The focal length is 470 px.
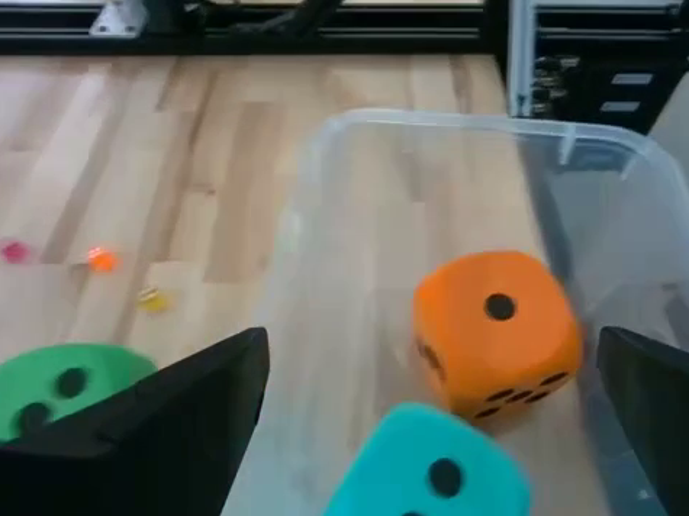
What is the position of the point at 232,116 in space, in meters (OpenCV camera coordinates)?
(-0.110, -0.141, 0.484)

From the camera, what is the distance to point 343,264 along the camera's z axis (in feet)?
1.233

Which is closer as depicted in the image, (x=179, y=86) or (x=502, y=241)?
(x=502, y=241)

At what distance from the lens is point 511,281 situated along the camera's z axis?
10.19 inches

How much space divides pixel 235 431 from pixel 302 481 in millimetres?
221

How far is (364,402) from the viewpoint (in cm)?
31.2

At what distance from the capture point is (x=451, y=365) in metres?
0.240

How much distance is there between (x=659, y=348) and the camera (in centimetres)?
8.6

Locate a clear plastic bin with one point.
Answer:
(623, 186)

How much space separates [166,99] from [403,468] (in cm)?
44.6

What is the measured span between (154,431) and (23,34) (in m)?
0.644

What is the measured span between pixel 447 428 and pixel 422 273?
164 mm

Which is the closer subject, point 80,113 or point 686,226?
point 686,226

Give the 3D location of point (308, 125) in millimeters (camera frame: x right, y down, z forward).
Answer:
(-34, -131, 471)

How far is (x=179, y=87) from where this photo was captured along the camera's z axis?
1.687ft

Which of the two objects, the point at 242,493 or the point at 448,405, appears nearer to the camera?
the point at 448,405

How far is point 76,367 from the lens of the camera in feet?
0.842

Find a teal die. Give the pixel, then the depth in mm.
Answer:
[425, 468], 208 mm

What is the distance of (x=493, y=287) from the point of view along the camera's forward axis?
0.258 meters
